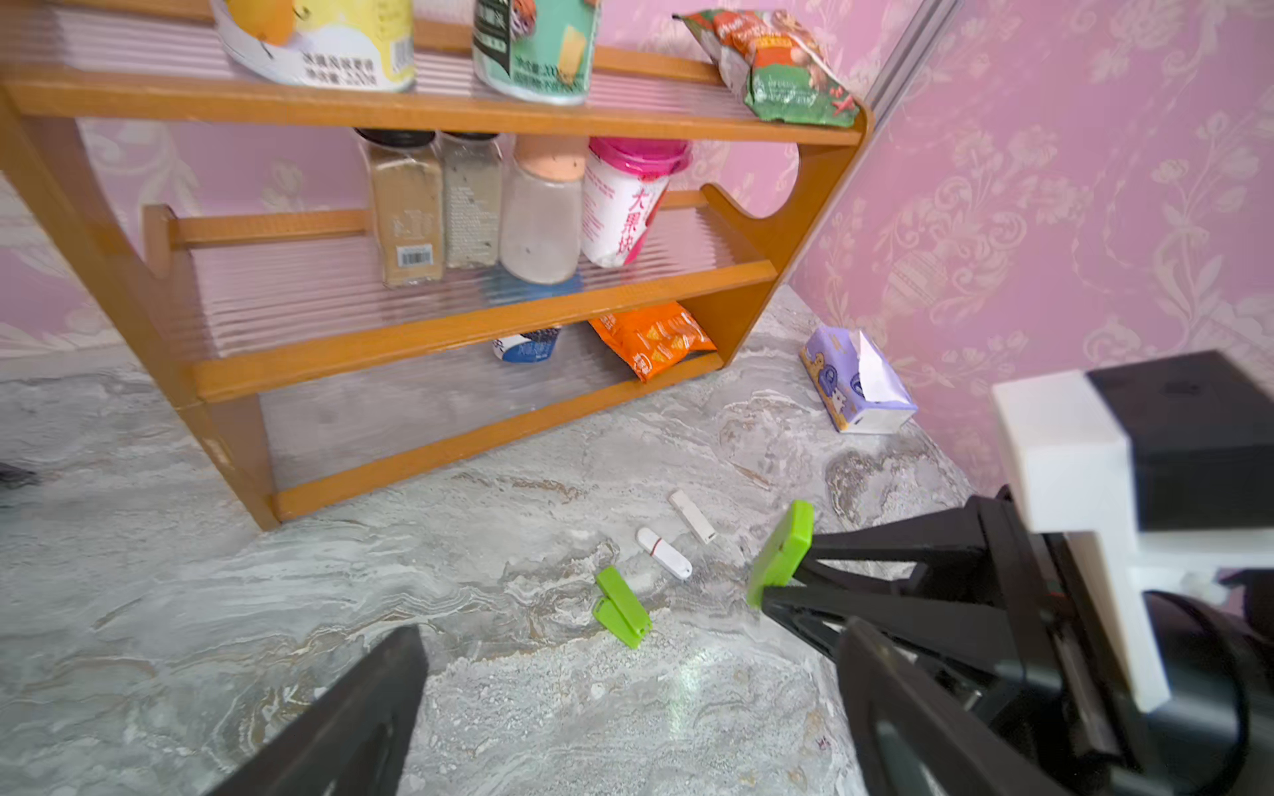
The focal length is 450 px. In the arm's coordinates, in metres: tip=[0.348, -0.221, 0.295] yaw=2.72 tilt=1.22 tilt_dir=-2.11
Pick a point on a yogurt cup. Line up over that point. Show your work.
Yogurt cup: at (630, 170)
Where the gripper would land: (505, 762)
Offset right in the image ≈ 0.009 m
Offset up in the image ≈ 0.295 m
Image right, in the arm's axes = (cos(yaw), sin(yaw)) = (cos(2.72), sin(2.72)) = (-0.912, 0.409)
Image up, in the arm's axes = (-sin(yaw), cos(yaw)) = (-0.409, -0.912)
Move = offset right × image right + offset up × image up = 0.009 × (-0.912, 0.409) + 0.295 × (-0.409, -0.912) = (-0.129, -0.265) m
Goal = tip + move = (0.348, -0.221) + (-0.129, -0.265) = (0.219, -0.486) m
Distance to move = √((-0.129)² + (-0.265)²) = 0.295 m
Lined up already (within 0.02 m)? 0.295 ≥ 0.02, so no
